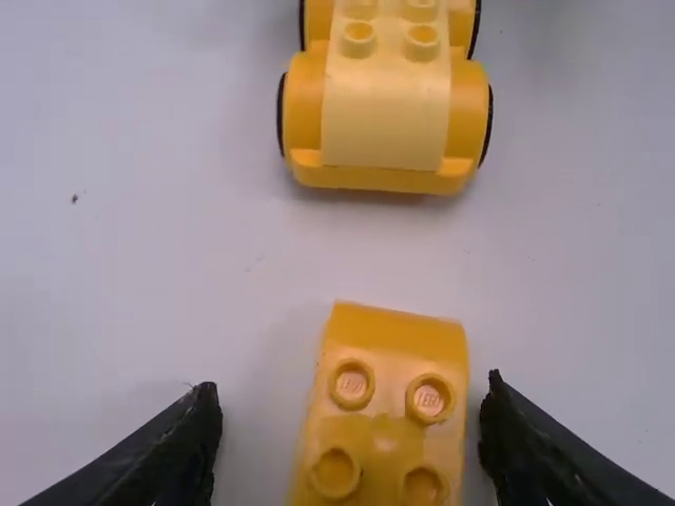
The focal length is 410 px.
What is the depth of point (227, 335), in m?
0.11
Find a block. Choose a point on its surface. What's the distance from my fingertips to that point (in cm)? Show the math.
Where the fingertips would meet: at (348, 406), depth ≈ 9.5 cm
Block: at (388, 449), depth ≈ 7.8 cm
Forward = object depth − fingertip depth = 7.8 − 9.5 = -1.7 cm
Right of the fingertips ≈ 0.8 cm
Down from the fingertips ≈ 0.2 cm
Total distance = √(forward² + right² + down²) = √((-1.7)² + 0.8² + 0.2²) = 1.9 cm
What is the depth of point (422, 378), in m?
0.08
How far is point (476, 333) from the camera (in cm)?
11.1
